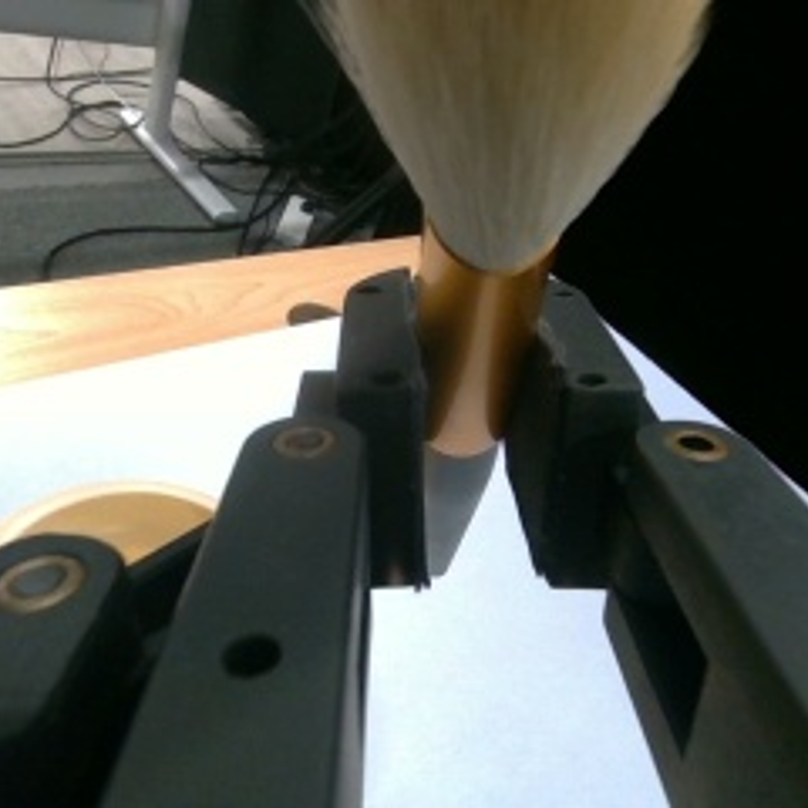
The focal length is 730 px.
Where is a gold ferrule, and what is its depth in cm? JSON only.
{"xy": [479, 304], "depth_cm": 9.2}
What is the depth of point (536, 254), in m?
0.087
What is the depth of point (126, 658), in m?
0.064
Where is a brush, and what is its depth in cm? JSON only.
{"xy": [513, 89], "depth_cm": 6.9}
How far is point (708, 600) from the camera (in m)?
0.064
